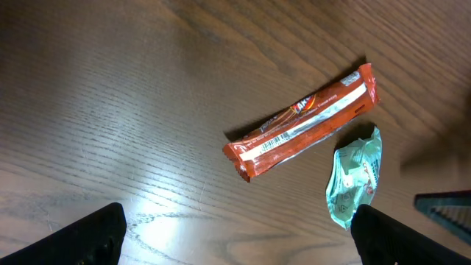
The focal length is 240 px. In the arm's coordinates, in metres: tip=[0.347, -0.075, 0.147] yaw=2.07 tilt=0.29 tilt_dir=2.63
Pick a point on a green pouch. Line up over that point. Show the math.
Green pouch: pixel (350, 191)
Going straight down, the gripper lands at: (197, 121)
Offset right in the picture ≈ 0.173 m
Offset up in the picture ≈ -0.086 m
Picture right, in the arm's axes = (cos(yaw), sin(yaw)) = (cos(2.07), sin(2.07)) = (-0.479, 0.878)
Picture up, in the arm's axes = (-sin(yaw), cos(yaw)) = (-0.878, -0.479)
Move = offset right × picture right + offset up × picture up = 0.173 × (-0.479, 0.878) + (-0.086) × (-0.878, -0.479) = (-0.007, 0.193) m
Goal = tip + move = (0.347, -0.075) + (-0.007, 0.193) = (0.340, 0.118) m
Distance to move = √((-0.007)² + 0.193²) = 0.193 m
Lined up to begin with (within 0.02 m)? 0.193 ≥ 0.02, so no
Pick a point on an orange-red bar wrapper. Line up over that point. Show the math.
Orange-red bar wrapper: pixel (311, 120)
Going straight down, the gripper lands at: (197, 121)
Offset right in the picture ≈ 0.113 m
Offset up in the picture ≈ 0.002 m
Picture right, in the arm's axes = (cos(yaw), sin(yaw)) = (cos(2.07), sin(2.07)) = (-0.479, 0.878)
Picture up, in the arm's axes = (-sin(yaw), cos(yaw)) = (-0.878, -0.479)
Move = offset right × picture right + offset up × picture up = 0.113 × (-0.479, 0.878) + 0.002 × (-0.878, -0.479) = (-0.056, 0.098) m
Goal = tip + move = (0.347, -0.075) + (-0.056, 0.098) = (0.291, 0.023) m
Distance to move = √((-0.056)² + 0.098²) = 0.113 m
Lined up to begin with (within 0.02 m)? 0.113 ≥ 0.02, so no
